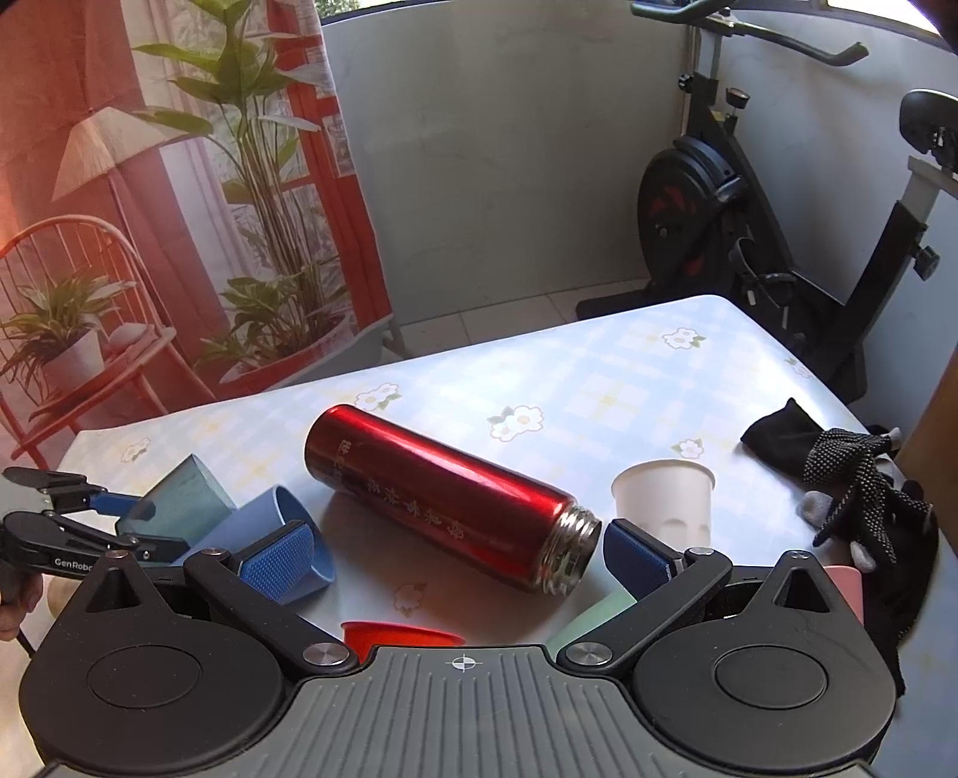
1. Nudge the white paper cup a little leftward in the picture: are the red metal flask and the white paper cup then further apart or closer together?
closer together
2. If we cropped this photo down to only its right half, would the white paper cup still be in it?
yes
